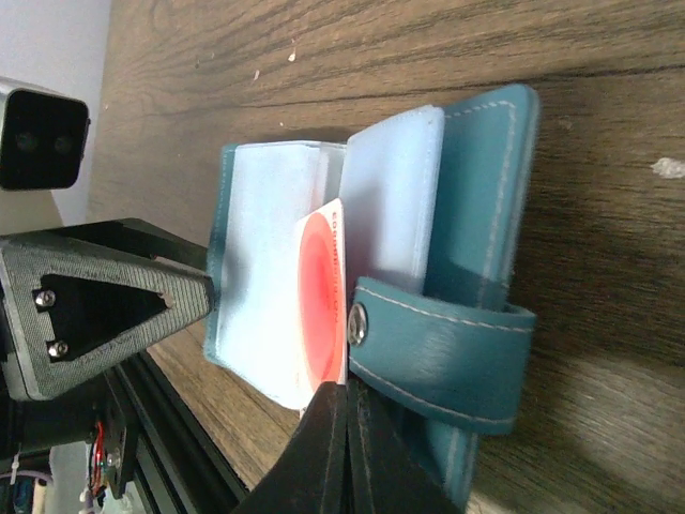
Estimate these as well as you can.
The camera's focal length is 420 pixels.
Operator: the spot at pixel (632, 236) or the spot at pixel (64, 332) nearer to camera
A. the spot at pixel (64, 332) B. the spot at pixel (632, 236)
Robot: B. the spot at pixel (632, 236)
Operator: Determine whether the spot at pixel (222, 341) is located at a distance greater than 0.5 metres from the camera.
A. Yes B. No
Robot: B. No
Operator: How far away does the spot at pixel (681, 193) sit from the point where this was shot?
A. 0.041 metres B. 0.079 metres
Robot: B. 0.079 metres
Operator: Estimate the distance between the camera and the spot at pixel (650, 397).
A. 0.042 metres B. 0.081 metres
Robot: B. 0.081 metres
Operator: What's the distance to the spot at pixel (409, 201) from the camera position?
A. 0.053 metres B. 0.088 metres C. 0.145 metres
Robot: B. 0.088 metres
